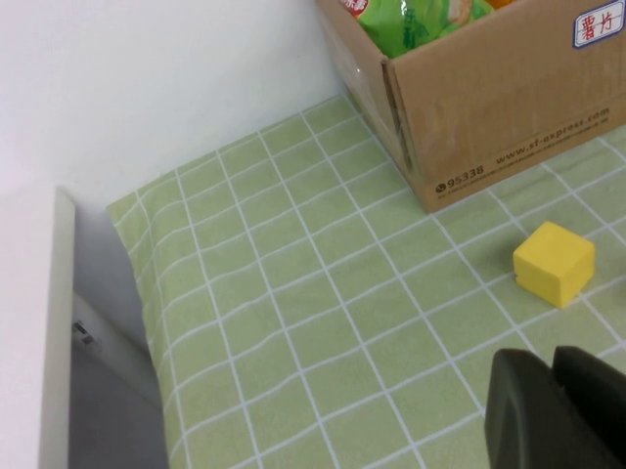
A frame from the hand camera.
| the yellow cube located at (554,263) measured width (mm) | 53 |
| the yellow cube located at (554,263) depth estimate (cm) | 38.4 |
